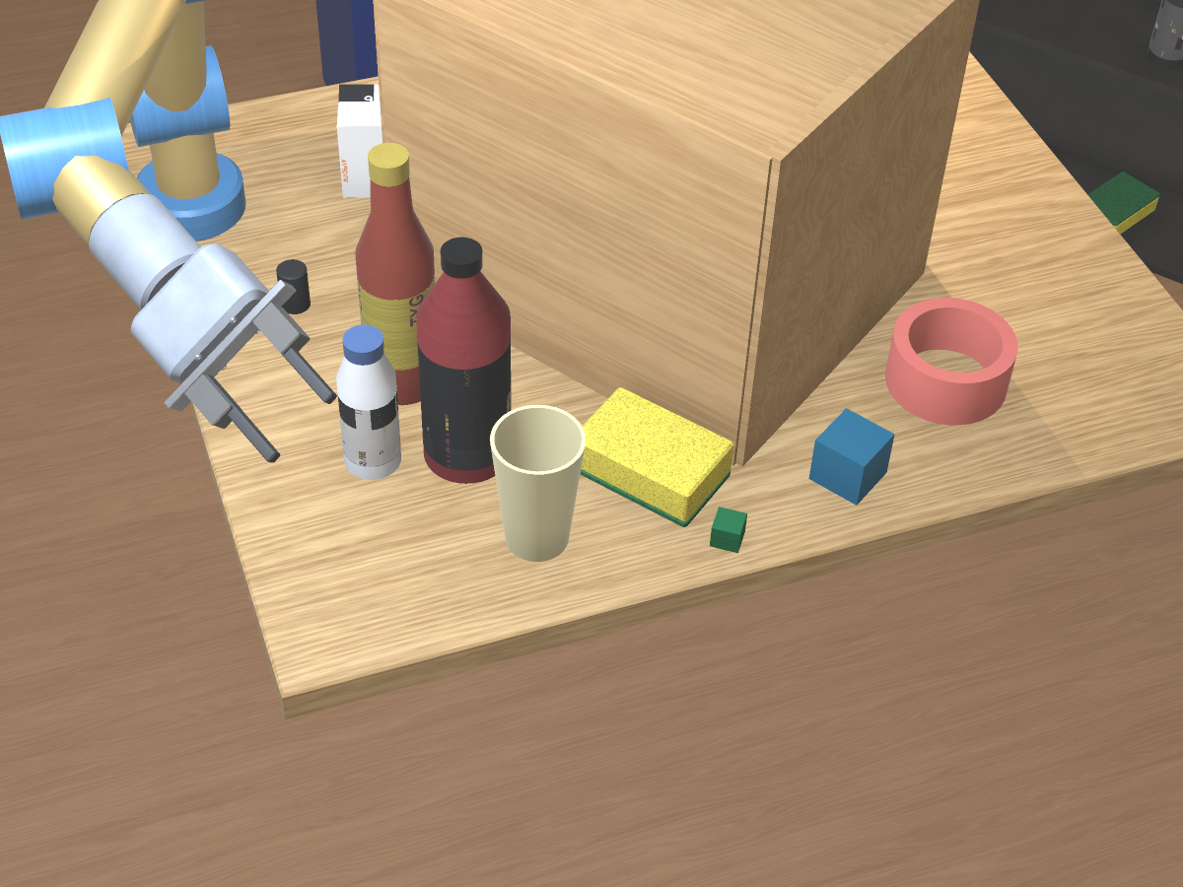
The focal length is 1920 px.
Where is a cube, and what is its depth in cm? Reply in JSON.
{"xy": [851, 456], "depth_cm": 146.6}
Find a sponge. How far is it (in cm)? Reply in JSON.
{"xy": [655, 456], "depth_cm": 146.9}
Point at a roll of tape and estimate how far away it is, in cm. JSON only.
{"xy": [944, 386], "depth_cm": 152.4}
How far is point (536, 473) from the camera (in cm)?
135.8
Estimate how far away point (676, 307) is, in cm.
144.3
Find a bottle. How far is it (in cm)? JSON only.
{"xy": [368, 405], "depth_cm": 143.6}
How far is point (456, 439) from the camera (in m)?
1.459
